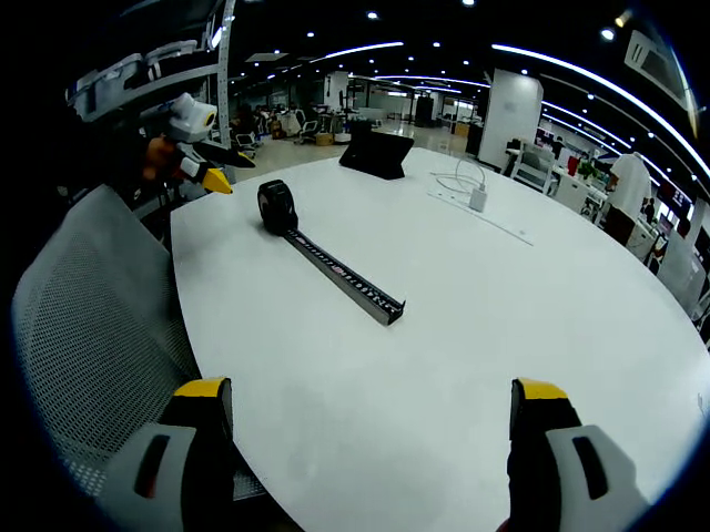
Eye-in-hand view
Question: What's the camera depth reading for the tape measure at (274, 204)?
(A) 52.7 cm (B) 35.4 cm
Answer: B

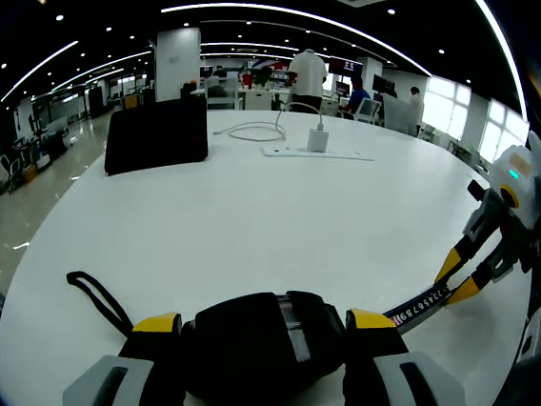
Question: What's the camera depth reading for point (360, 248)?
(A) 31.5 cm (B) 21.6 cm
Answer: B

